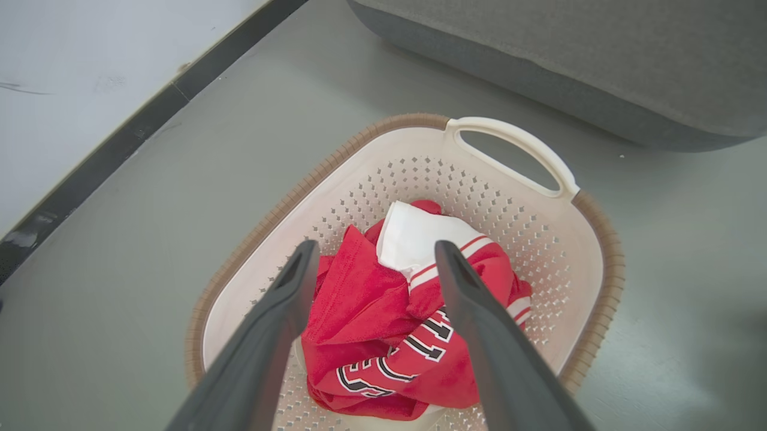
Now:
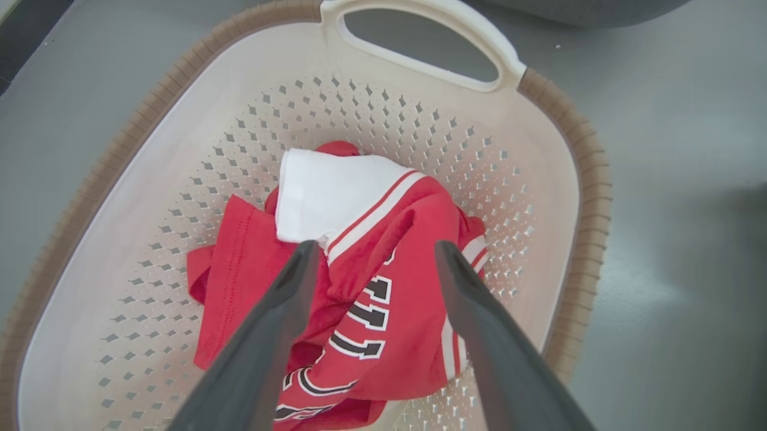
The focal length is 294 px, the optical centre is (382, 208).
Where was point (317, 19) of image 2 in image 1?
[442, 128]
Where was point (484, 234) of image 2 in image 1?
[530, 296]
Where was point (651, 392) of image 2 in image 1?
out of view
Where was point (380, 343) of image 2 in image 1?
[441, 351]
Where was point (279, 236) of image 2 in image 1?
[380, 261]
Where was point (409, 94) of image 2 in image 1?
[493, 183]
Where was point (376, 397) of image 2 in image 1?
[422, 398]
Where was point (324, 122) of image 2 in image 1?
[421, 185]
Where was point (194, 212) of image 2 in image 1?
[323, 230]
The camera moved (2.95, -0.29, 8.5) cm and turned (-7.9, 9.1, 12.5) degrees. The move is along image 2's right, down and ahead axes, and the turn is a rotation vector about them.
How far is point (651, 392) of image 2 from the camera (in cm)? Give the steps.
In image 1: out of view, so can't triangulate
Depth by eye ≈ 26.2 cm
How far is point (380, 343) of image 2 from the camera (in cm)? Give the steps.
In image 1: (441, 351)
Lens distortion: small
Without the rotation = (441, 351) rotated by (7.9, -9.1, -12.5) degrees = (415, 291)
Shift in y = 291 - 343 = -52 px
Pixels from centre = 291 - 208 = 83 px
Depth = (focal length · move down - pixels from centre · move ahead) / shift = (294 · (-0.29) - 83 · 8.5) / (-52) = (-85.26 - 705.5) / (-52) = -790.76 / (-52) = 15.2 cm
